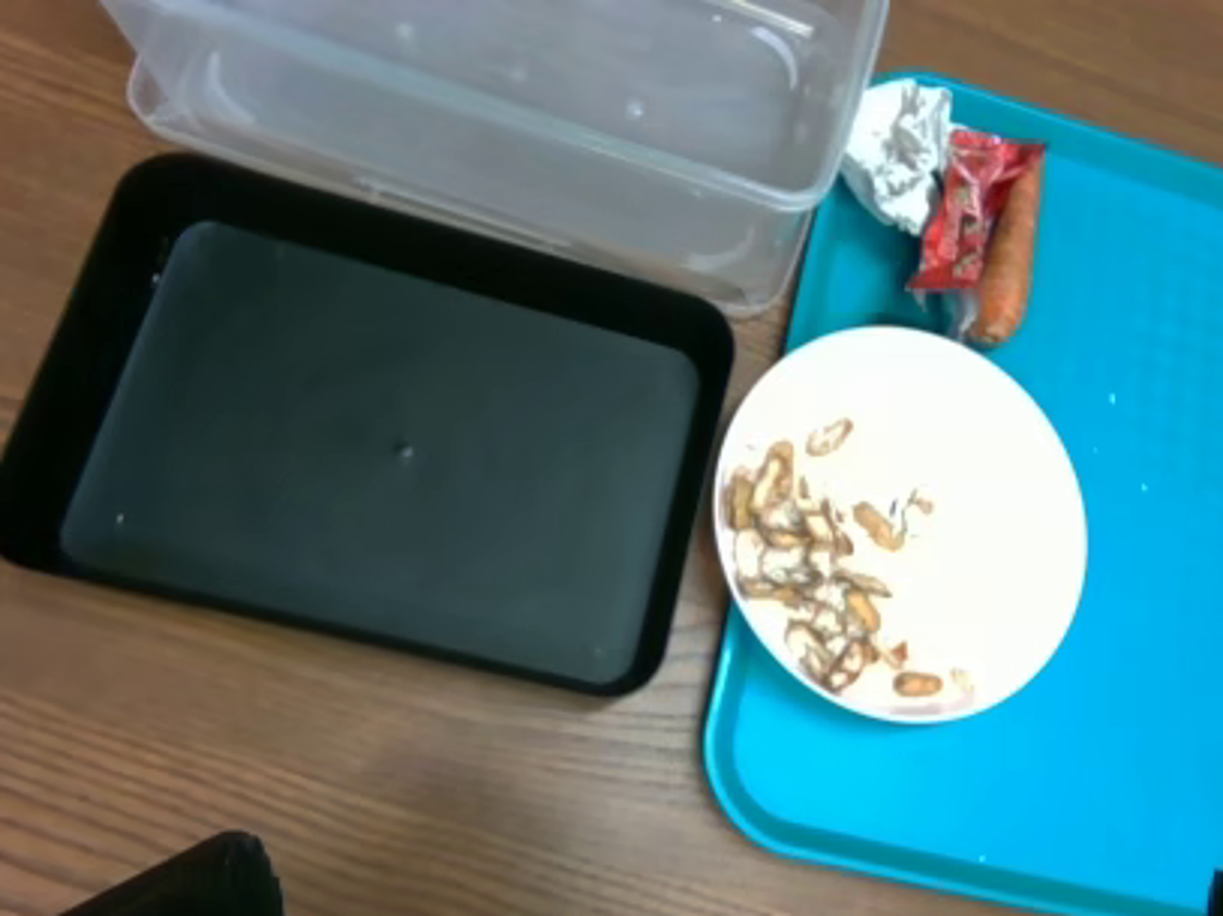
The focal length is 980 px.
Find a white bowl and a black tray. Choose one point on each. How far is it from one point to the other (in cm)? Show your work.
White bowl: at (957, 439), depth ≈ 47.6 cm
Black tray: at (368, 421), depth ≈ 44.1 cm
Difference in the image plane ≈ 27.4 cm
Depth difference = 47.6 − 44.1 = 3.5 cm
Straight-line distance = √(difference in the image plane² + depth difference²) = √(27.4² + 3.5²) = 27.6 cm
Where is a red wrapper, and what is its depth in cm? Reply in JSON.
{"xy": [990, 160], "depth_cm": 50.2}
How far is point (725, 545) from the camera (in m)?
0.433
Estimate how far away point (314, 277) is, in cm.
45.1
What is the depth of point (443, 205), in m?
0.466
